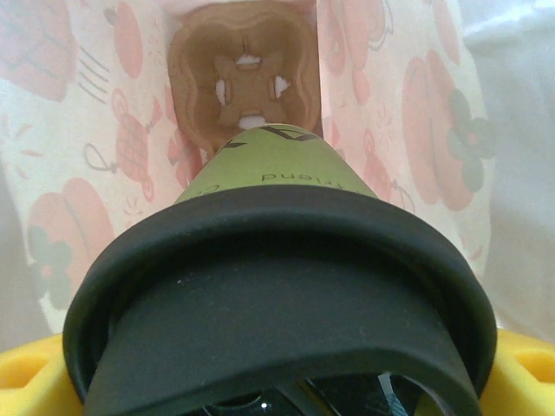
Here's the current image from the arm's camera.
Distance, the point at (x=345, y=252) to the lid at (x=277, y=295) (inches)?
0.6 in
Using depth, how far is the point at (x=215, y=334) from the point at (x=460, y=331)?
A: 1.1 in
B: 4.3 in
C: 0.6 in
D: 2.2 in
D: 2.2 in
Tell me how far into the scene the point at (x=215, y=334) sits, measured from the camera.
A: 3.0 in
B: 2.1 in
B: 2.1 in
